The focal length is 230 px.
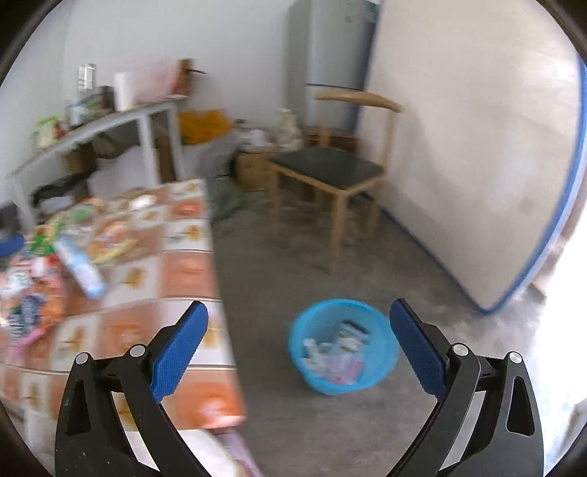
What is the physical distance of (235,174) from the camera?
1.431m

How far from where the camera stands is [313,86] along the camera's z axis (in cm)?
133.2

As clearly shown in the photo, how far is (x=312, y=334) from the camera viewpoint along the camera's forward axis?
0.578 m

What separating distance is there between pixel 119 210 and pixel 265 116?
71.62 inches

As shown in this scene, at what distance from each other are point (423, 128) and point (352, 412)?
1258 millimetres

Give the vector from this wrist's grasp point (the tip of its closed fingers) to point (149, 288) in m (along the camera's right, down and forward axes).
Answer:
(-0.207, 0.027, 0.129)

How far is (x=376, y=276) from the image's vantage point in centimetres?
94.1

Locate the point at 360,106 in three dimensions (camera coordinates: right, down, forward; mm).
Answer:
(446, -991, 1396)

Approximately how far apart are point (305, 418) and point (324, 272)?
1.961 ft

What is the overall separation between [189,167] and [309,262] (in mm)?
1140

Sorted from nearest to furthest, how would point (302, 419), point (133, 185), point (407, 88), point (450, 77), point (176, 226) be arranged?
point (176, 226), point (302, 419), point (450, 77), point (407, 88), point (133, 185)

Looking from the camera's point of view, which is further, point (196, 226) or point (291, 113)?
point (291, 113)

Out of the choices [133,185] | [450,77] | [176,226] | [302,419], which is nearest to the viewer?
[176,226]

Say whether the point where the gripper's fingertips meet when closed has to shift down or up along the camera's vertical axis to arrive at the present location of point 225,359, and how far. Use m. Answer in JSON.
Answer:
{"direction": "down", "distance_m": 0.097}

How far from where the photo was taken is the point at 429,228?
3.353 ft

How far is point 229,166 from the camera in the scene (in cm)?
140.3

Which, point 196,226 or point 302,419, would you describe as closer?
point 196,226

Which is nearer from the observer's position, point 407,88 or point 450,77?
point 450,77

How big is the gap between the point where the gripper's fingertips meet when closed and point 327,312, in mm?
480

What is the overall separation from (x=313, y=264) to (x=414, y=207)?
0.638m

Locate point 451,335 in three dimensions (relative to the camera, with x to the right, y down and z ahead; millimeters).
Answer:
(595, 364, 684)

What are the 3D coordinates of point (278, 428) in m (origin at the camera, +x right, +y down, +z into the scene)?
(-0.057, 0.508, 0.462)

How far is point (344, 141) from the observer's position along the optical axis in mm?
1166

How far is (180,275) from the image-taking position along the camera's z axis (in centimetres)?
28.9

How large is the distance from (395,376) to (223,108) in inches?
86.42

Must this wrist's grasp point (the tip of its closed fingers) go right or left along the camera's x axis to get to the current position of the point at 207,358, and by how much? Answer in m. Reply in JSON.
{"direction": "left", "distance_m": 0.103}

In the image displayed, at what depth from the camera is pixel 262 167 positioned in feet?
4.700
